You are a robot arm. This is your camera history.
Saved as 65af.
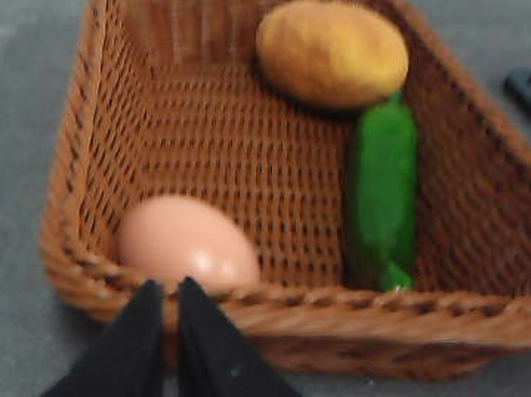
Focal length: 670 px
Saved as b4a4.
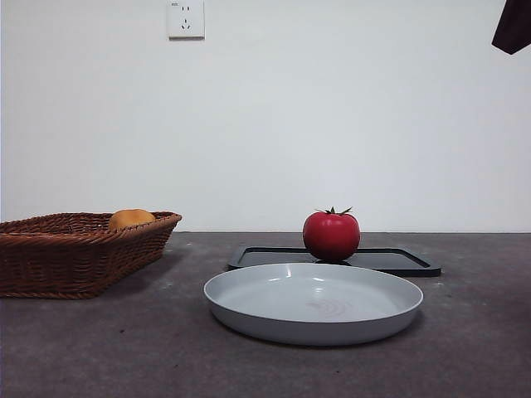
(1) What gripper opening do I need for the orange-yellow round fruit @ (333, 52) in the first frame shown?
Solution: Measured across, the orange-yellow round fruit @ (333, 52) in the first frame shown comes to 3.3 inches.
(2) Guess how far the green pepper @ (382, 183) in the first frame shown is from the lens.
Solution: From where the picture was taken, the green pepper @ (382, 183) in the first frame shown is about 11.7 inches away.
